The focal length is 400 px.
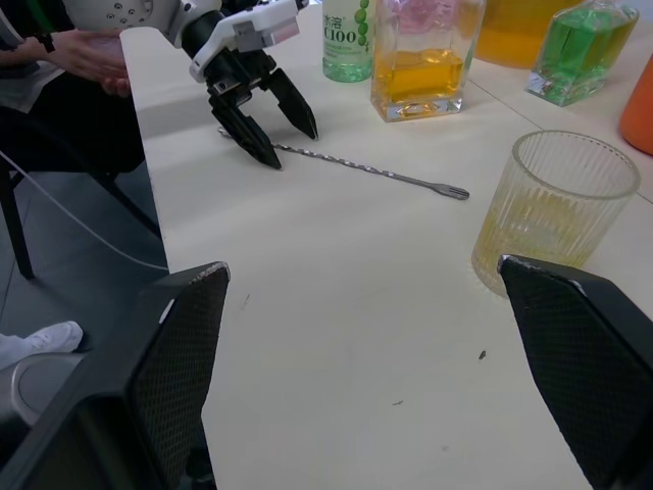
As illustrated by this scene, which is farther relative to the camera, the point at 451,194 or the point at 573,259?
the point at 451,194

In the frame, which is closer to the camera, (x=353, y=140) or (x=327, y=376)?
(x=327, y=376)

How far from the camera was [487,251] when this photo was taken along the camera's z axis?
0.900ft

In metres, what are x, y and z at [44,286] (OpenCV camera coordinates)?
(-0.849, 0.133, 1.192)

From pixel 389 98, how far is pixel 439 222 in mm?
164

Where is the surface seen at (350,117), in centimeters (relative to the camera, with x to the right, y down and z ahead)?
(2.6, -13.6, 43.8)

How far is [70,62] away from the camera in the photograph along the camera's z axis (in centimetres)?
72.4

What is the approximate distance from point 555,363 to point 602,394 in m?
0.013

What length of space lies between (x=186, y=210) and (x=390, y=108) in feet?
0.776

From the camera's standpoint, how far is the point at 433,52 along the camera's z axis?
397mm

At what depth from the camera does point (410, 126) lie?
431 mm

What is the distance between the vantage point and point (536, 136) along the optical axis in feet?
0.827

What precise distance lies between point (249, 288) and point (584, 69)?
44.9 centimetres

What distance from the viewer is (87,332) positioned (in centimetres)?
108.9

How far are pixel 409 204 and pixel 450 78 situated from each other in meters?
0.171

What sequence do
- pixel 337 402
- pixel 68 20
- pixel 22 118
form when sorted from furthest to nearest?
pixel 22 118
pixel 68 20
pixel 337 402

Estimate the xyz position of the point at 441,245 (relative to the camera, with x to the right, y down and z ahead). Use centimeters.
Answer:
(8.9, 0.3, 31.1)

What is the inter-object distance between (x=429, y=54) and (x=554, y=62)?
17.0 cm

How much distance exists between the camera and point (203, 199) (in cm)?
34.0

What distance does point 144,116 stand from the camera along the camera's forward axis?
428 millimetres

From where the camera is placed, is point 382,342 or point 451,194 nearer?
point 382,342

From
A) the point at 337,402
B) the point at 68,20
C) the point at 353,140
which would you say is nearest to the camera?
the point at 337,402

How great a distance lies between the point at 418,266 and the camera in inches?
11.64
